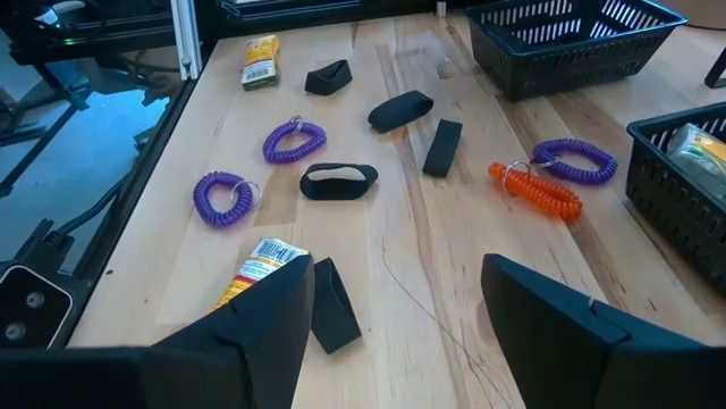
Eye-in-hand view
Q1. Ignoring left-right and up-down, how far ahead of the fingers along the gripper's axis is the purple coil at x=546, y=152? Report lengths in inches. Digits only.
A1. 7.0

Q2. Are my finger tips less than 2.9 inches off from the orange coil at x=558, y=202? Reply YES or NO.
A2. NO.

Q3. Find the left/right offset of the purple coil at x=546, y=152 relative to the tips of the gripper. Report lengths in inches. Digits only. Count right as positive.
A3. 4.8

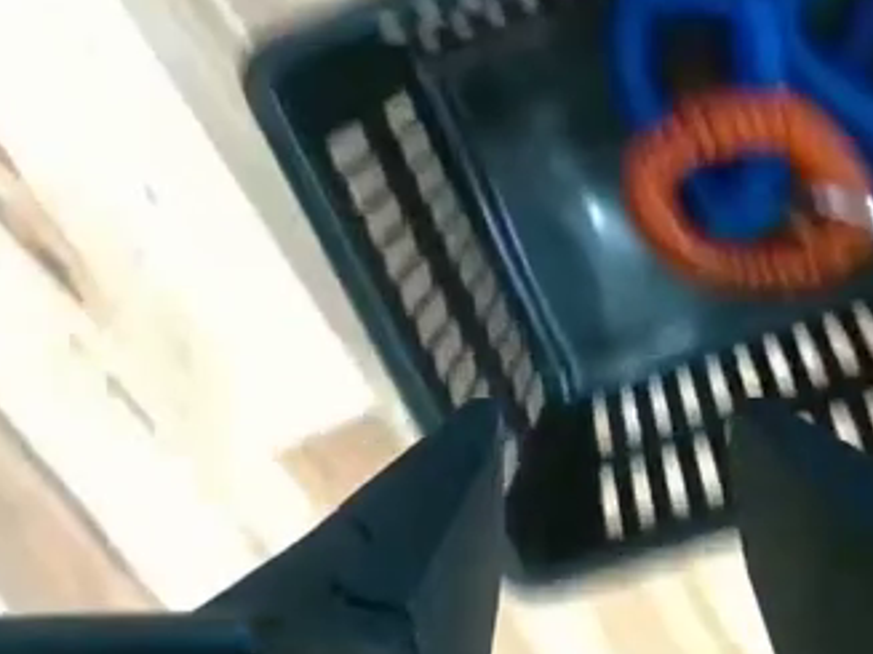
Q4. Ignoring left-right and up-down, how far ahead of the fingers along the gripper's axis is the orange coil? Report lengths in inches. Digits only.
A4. 2.4

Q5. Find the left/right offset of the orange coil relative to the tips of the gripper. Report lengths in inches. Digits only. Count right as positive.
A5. 0.8

